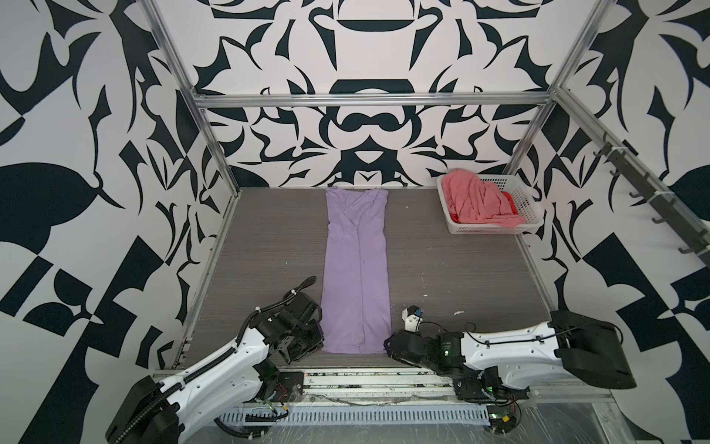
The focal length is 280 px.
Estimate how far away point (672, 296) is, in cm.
59.5
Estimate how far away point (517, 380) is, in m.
0.599
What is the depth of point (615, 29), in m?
0.742
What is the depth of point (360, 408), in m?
0.724
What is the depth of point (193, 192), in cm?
98.2
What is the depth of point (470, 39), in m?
0.829
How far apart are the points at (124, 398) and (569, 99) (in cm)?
126.8
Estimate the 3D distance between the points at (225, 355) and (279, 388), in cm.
31.8
